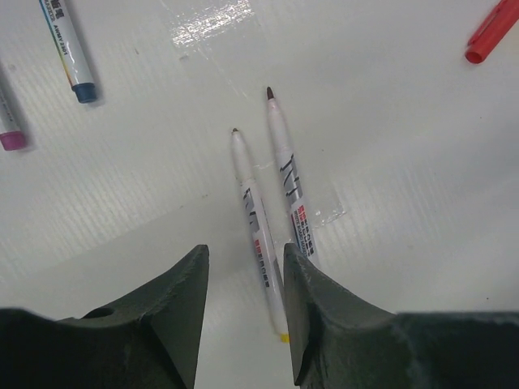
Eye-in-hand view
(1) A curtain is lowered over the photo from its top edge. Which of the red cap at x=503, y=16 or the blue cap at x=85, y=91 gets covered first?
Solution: the red cap
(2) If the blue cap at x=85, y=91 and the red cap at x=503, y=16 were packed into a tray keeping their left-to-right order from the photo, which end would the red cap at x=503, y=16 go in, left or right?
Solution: right
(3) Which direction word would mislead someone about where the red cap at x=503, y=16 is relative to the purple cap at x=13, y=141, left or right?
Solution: left
